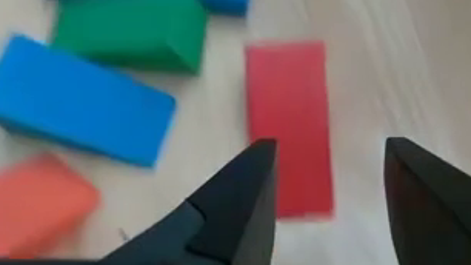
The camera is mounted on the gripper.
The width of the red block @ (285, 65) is 28 mm.
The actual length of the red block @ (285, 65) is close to 61 mm.
